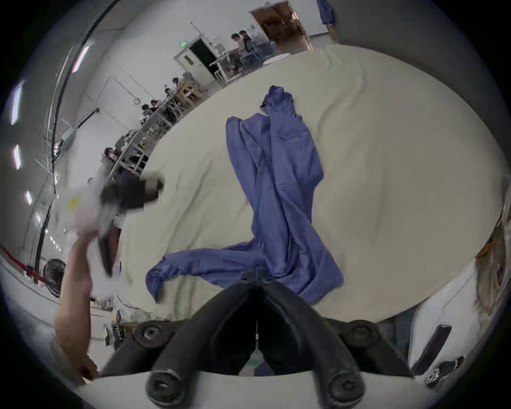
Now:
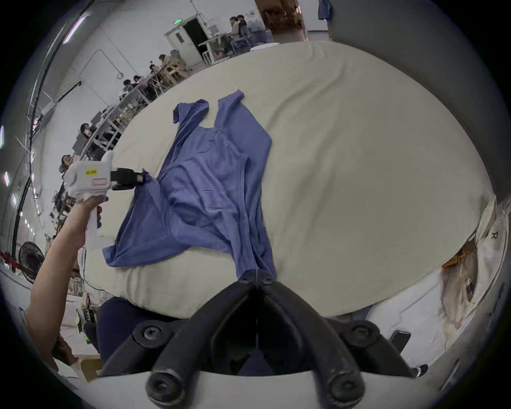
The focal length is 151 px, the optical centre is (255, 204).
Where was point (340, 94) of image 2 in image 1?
[368, 102]
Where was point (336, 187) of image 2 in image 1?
[387, 193]
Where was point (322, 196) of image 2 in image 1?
[377, 202]
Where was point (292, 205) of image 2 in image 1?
[353, 214]
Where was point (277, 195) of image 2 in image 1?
[338, 205]
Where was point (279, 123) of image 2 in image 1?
[323, 136]
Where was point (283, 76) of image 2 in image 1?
[311, 89]
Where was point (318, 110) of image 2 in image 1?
[355, 121]
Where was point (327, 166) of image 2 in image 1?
[376, 174]
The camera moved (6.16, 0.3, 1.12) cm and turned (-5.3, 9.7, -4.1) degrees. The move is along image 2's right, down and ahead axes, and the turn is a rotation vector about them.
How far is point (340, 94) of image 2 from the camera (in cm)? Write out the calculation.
Same point in image 1: (368, 102)
Lens distortion: too large to triangulate
Depth ≈ 28.6 cm
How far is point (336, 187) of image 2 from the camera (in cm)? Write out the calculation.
Same point in image 1: (387, 193)
Lens distortion: too large to triangulate
Depth ≈ 20.9 cm
